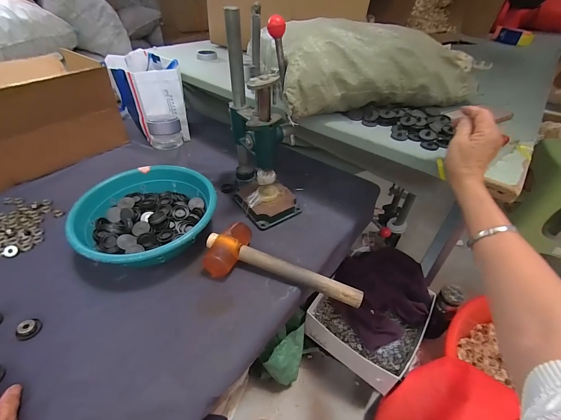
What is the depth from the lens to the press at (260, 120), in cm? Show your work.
Opposite edges: (236, 7), (269, 228)
Actual size across the line of sight ≈ 47.5 cm
Apparent size = sqrt((269 - 236)^2 + (228 - 7)^2) = 223 px
Focal length ≈ 280 px
Distance from the camera = focal length * actual size / apparent size = 280 * 47.5 / 223 = 59.6 cm
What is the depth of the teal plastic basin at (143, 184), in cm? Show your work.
Opposite edges: (64, 233), (217, 201)
Actual size across the line of sight ≈ 31.4 cm
Apparent size = sqrt((217 - 64)^2 + (233 - 201)^2) = 156 px
Distance from the camera = focal length * actual size / apparent size = 280 * 31.4 / 156 = 56.4 cm
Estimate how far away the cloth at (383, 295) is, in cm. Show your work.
Opposite edges: (334, 307), (421, 268)
Actual size across the line of sight ≈ 27.2 cm
Apparent size = sqrt((421 - 334)^2 + (307 - 268)^2) = 95 px
Distance from the camera = focal length * actual size / apparent size = 280 * 27.2 / 95 = 80.2 cm
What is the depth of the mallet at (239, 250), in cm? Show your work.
Opposite edges: (203, 259), (363, 293)
Actual size across the line of sight ≈ 30.3 cm
Apparent size = sqrt((363 - 203)^2 + (293 - 259)^2) = 164 px
Distance from the camera = focal length * actual size / apparent size = 280 * 30.3 / 164 = 51.7 cm
